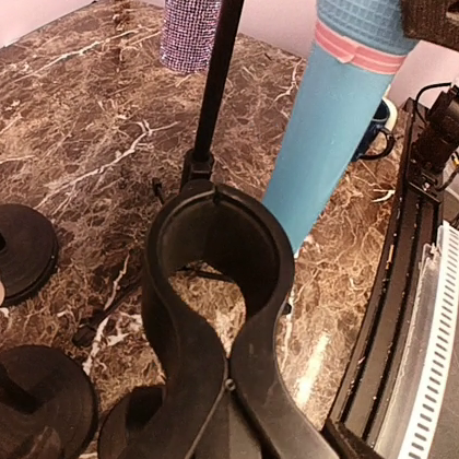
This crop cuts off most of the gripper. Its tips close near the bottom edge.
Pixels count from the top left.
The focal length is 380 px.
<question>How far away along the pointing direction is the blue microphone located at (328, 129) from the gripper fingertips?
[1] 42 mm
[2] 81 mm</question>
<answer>2</answer>
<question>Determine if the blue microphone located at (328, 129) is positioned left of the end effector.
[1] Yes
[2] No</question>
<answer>2</answer>
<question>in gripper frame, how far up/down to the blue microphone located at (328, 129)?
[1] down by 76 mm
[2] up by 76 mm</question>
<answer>2</answer>
